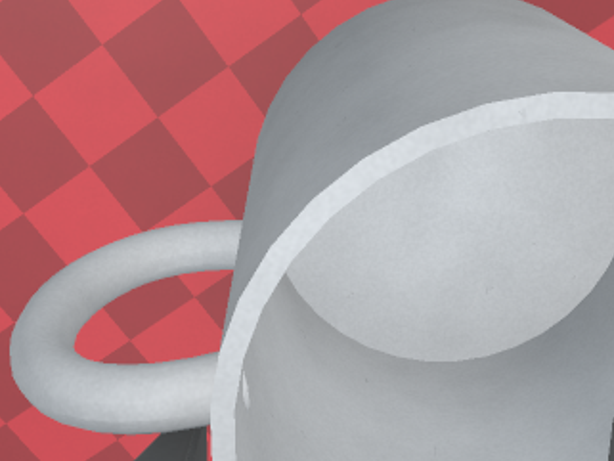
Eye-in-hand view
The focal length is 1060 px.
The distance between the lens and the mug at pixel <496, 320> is 23.9 centimeters.
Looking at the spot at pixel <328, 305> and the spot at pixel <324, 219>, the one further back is the spot at pixel <328, 305>.
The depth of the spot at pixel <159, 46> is 22.3 centimeters.
